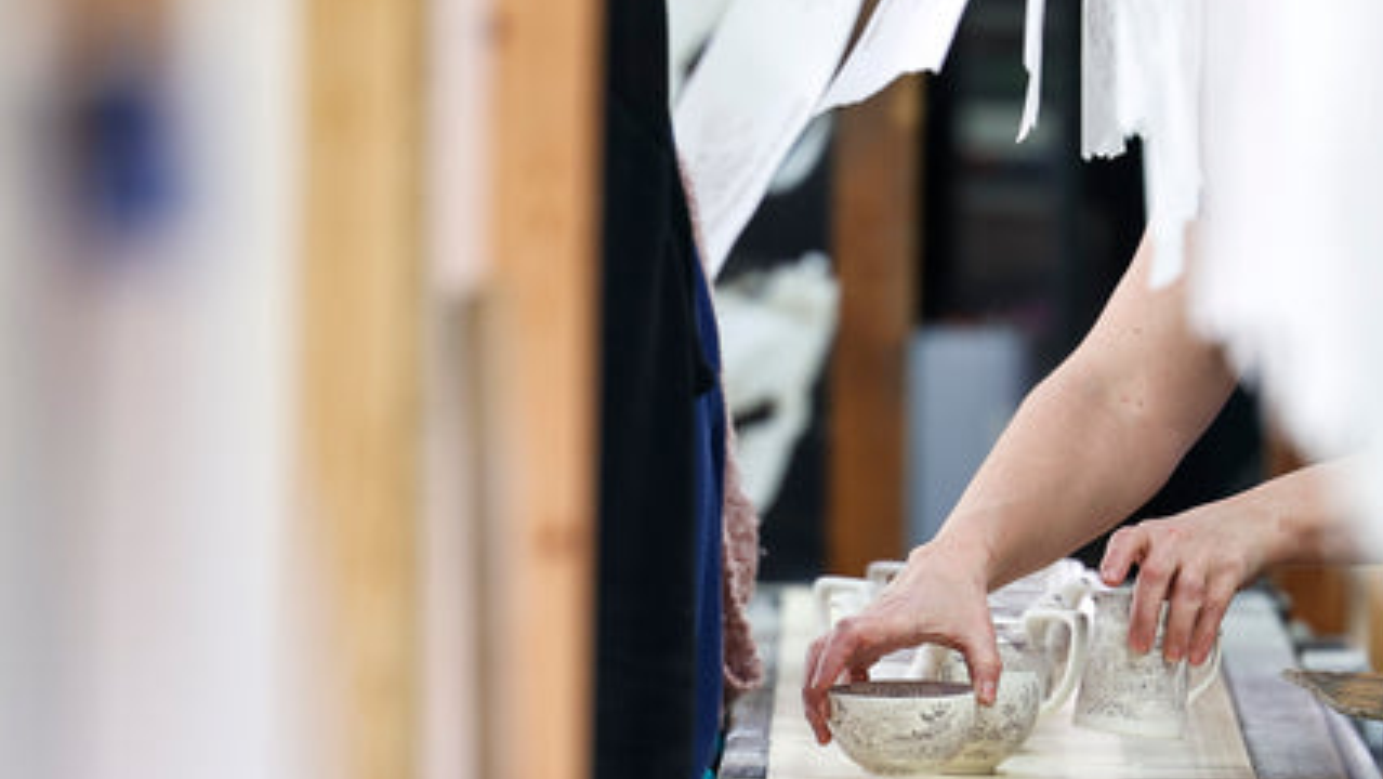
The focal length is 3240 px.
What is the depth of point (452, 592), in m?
1.332
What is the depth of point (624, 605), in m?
1.527
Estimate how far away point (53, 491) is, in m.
1.272
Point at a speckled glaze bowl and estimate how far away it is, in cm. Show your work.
Pixel: (900, 725)
Endpoints: (832, 725), (972, 722)
Size in the image = √((972 - 832)² + (725 - 722)²) = 140 px
True size ≈ 8.0 cm
Depth = focal length · true size / size in the image = 3240 · 8.0 / 140 = 185.1 cm
